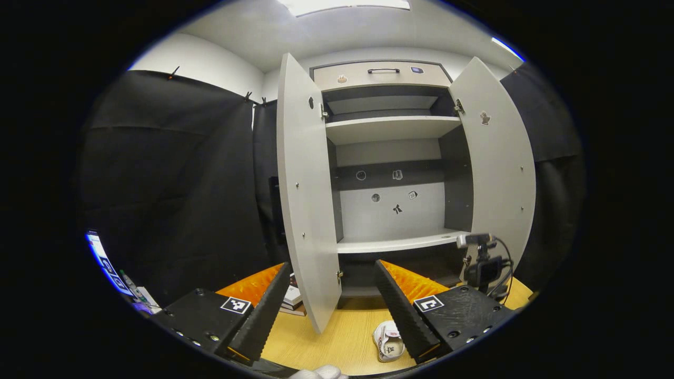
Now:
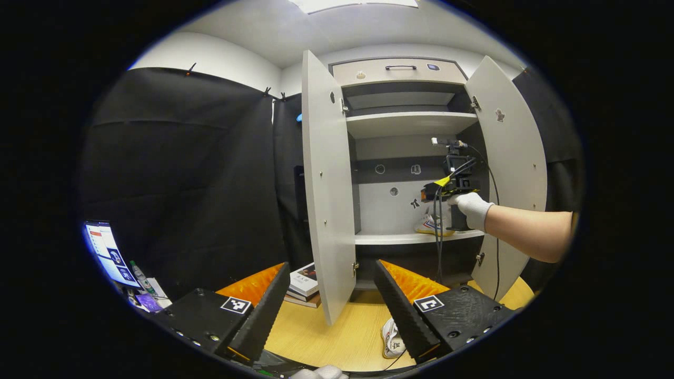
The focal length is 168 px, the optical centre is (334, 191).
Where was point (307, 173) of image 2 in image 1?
[282, 184]
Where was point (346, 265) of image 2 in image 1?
[329, 274]
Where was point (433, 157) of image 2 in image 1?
[414, 162]
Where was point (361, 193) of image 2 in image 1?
[342, 201]
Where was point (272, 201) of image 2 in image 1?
[253, 209]
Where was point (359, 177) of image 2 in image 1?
[340, 184]
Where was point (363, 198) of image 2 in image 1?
[344, 205]
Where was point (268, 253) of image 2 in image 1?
[251, 263]
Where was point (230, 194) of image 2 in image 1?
[210, 203]
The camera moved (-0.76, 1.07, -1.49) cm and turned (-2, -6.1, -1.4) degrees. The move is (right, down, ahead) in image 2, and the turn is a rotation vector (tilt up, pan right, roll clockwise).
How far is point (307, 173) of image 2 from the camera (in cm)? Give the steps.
Match in image 1: (282, 184)
Lens distortion: small
With the camera's turn undone = (282, 184) rotated by (2, 6.1, 1.4) degrees = (301, 177)
Shift in x = 301 − 307 = -6 px, too small to triangulate
Depth ≈ 25.7 cm
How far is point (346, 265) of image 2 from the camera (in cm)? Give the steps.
Match in image 1: (329, 274)
Lens distortion: too large to triangulate
Depth ≈ 39.8 cm
